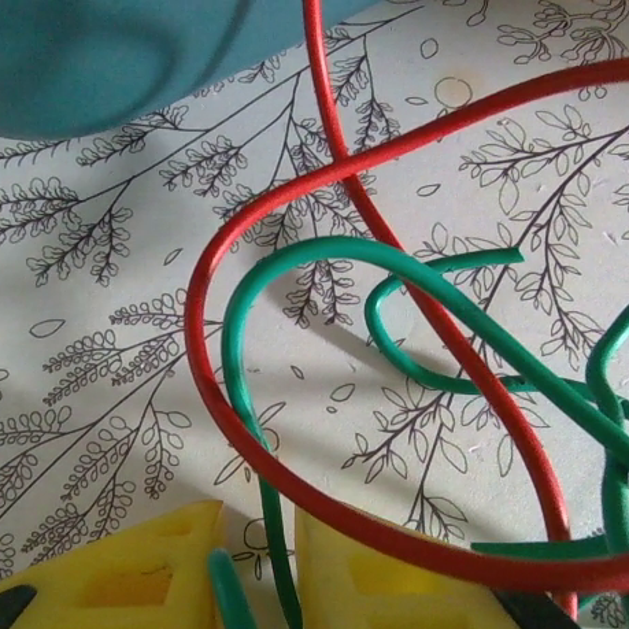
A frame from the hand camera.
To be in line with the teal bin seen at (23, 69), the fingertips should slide 4.0 cm left.
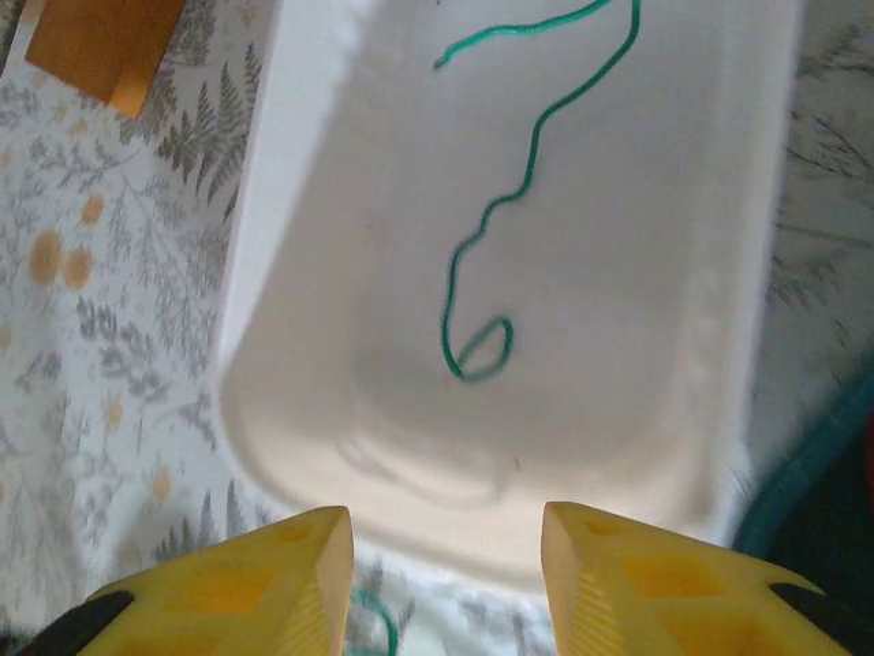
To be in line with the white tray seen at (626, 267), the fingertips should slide 6.5 cm right.
